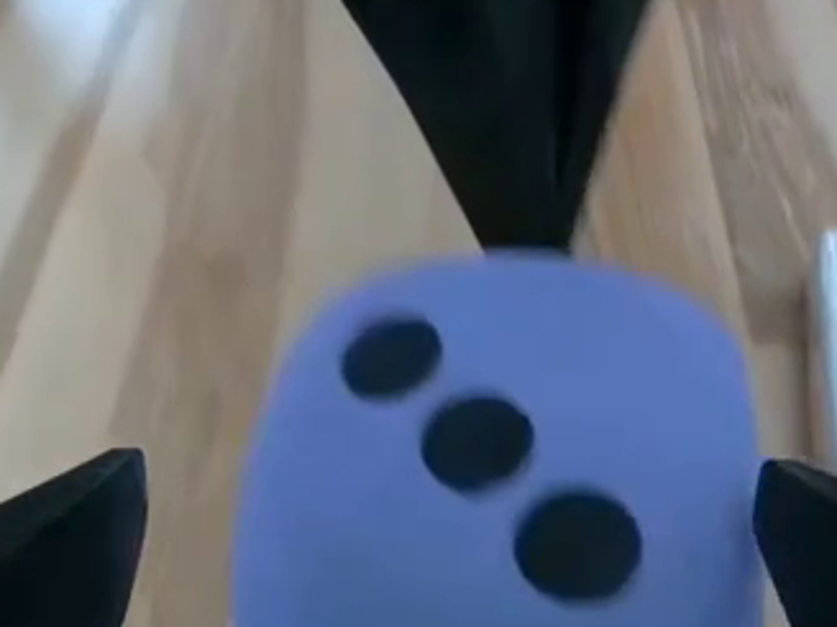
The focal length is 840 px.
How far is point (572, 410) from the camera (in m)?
0.12
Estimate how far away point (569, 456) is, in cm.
12.0
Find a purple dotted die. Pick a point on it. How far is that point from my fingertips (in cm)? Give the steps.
Where the fingertips would meet: pixel (457, 488), depth ≈ 10.9 cm
Purple dotted die: pixel (497, 571), depth ≈ 11.2 cm
Forward = object depth − fingertip depth = 11.2 − 10.9 = 0.3 cm
Right of the fingertips ≈ 0.6 cm
Down from the fingertips ≈ 1.2 cm
Straight-line distance = √(forward² + right² + down²) = √(0.3² + 0.6² + 1.2²) = 1.4 cm
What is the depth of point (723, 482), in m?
0.11
